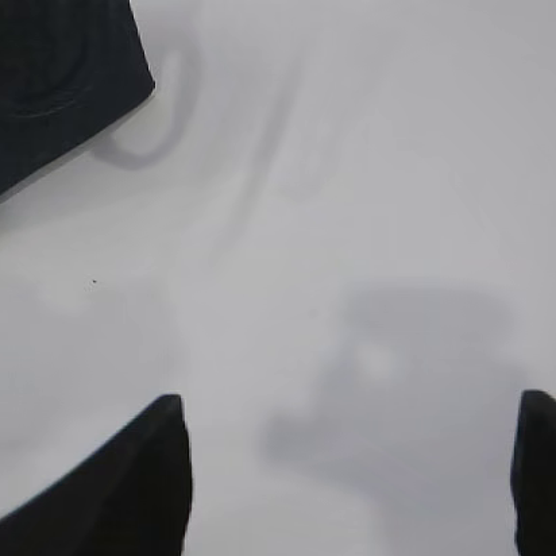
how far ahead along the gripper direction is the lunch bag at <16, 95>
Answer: approx. 270 millimeters
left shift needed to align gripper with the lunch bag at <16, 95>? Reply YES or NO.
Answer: YES
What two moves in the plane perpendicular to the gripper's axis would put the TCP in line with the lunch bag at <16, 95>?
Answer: 170 millimeters to the left, then 26 millimeters up
